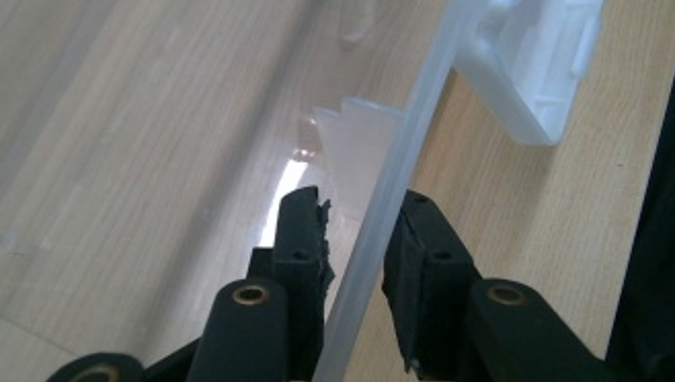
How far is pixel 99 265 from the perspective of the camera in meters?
0.177

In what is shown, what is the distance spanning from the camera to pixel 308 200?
0.104m

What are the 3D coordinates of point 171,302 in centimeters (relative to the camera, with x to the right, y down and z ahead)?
(-6.6, 4.5, 17.2)

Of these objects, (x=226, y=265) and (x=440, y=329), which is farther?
(x=226, y=265)

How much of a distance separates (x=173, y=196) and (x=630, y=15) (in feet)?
0.688

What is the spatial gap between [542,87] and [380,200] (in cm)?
5.8

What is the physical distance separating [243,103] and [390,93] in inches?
2.54

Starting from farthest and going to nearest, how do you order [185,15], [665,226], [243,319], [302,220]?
[665,226]
[185,15]
[302,220]
[243,319]

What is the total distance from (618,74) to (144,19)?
213 millimetres

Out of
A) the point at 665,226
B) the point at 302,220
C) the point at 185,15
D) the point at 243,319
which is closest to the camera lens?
the point at 243,319

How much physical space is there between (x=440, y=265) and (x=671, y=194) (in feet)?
0.851

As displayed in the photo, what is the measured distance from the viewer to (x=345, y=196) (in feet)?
0.593

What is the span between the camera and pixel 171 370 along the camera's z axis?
0.213ft

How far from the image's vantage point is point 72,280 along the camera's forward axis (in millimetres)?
176

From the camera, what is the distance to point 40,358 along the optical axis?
168 mm

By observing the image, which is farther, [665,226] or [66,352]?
[665,226]

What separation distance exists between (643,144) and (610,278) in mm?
56

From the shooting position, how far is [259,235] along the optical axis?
0.585ft

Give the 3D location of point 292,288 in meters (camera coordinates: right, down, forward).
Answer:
(-0.008, 0.017, 0.078)

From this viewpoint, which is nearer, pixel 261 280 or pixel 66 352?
pixel 261 280

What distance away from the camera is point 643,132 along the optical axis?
18.4 cm

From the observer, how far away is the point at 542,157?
183mm

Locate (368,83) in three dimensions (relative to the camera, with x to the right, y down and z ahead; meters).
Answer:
(0.013, -0.047, 0.195)
